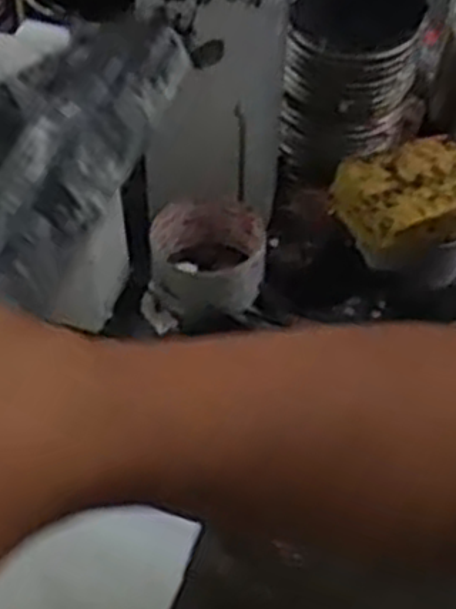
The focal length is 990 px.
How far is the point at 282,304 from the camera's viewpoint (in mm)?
718

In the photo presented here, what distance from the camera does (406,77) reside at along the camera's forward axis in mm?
754

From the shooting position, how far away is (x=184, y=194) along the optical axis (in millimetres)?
718

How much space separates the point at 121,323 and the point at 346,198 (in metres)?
0.179

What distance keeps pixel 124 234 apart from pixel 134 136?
30.3 centimetres

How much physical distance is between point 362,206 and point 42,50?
24.6cm

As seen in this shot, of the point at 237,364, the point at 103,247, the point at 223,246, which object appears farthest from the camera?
the point at 223,246

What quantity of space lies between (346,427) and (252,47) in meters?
0.372

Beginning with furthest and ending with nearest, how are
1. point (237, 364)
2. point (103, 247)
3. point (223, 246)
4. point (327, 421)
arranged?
point (223, 246) → point (103, 247) → point (327, 421) → point (237, 364)

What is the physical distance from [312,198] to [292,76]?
106 mm

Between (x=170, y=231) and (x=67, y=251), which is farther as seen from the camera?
(x=170, y=231)

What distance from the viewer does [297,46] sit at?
2.344 feet

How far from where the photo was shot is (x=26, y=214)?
331mm

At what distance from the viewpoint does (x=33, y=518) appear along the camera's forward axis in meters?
0.254

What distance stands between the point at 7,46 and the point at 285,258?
27.6 centimetres

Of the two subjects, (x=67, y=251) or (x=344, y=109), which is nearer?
(x=67, y=251)

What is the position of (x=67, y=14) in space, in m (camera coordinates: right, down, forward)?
(-0.113, -0.201, 0.710)

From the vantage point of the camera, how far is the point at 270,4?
24.89 inches

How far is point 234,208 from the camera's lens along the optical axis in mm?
728

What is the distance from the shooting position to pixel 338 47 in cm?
71.5

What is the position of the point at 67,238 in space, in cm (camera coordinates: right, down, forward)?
(-5.6, -2.3, 34.8)

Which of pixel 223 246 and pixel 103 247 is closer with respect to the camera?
pixel 103 247

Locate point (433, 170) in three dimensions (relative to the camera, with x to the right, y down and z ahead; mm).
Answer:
(142, -92, 706)
